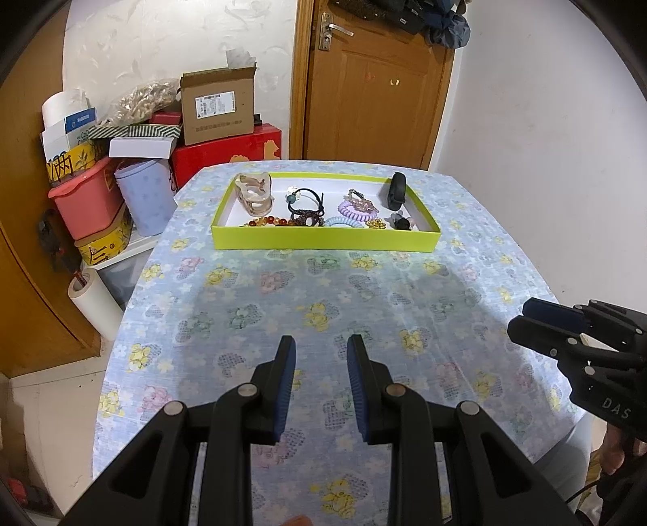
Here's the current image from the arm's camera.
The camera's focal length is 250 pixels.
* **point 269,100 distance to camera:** 31 inches.
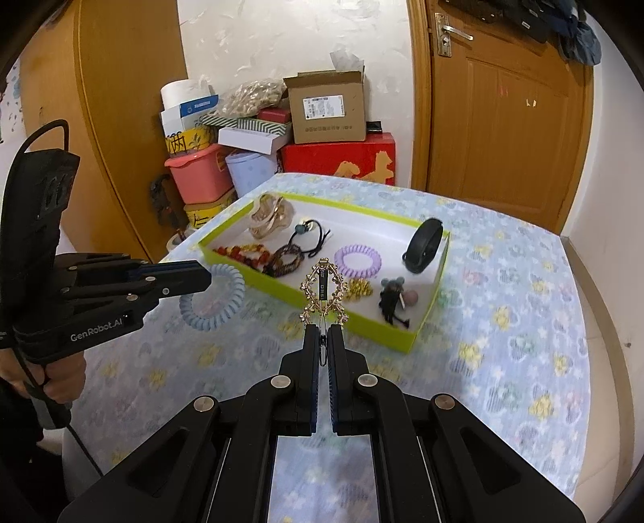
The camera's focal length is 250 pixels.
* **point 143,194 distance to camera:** 27 inches.
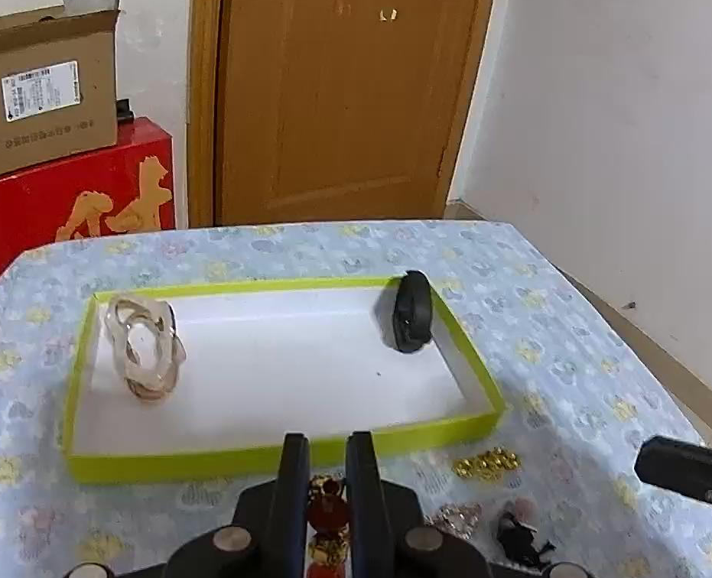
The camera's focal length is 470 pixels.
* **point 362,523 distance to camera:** 3 inches.
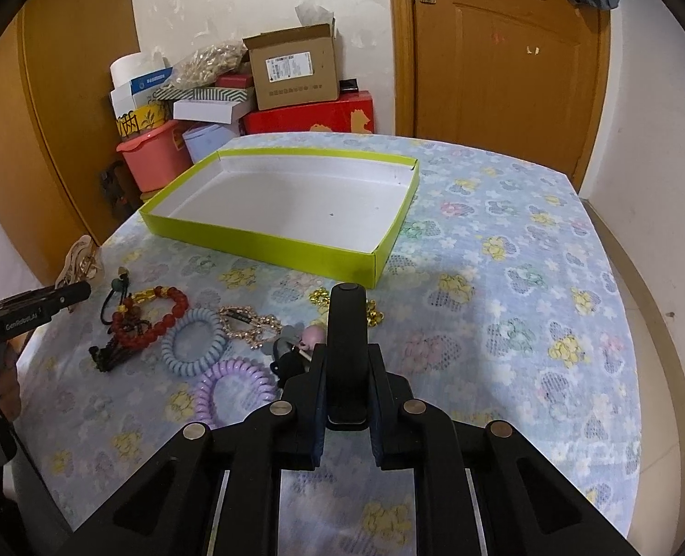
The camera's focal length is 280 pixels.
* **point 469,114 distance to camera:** 32 inches.
